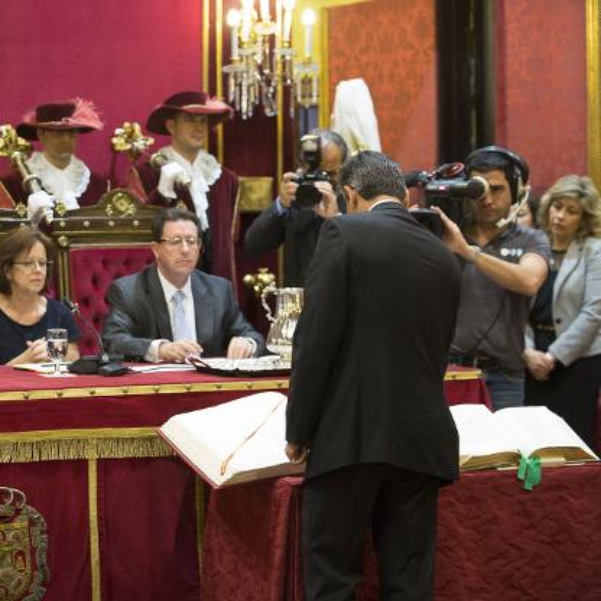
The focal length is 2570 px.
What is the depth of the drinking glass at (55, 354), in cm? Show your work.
Opposite edges: (57, 328), (57, 374)
True size across the view ≈ 15.3 cm
Apparent size = 374 - 328 = 46 px
Distance = focal length · true size / apparent size = 2570 · 15.3 / 46 = 854.8 cm
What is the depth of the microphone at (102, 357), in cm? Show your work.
Opposite edges: (63, 299), (125, 374)
True size across the view ≈ 32.9 cm
Apparent size = √((125 - 63)² + (374 - 299)²) = 97 px
Distance = focal length · true size / apparent size = 2570 · 32.9 / 97 = 871.7 cm
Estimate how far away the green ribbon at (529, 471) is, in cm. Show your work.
Opposite edges: (529, 456), (529, 491)
True size across the view ≈ 9.6 cm
Apparent size = 491 - 456 = 35 px
Distance = focal length · true size / apparent size = 2570 · 9.6 / 35 = 704.9 cm
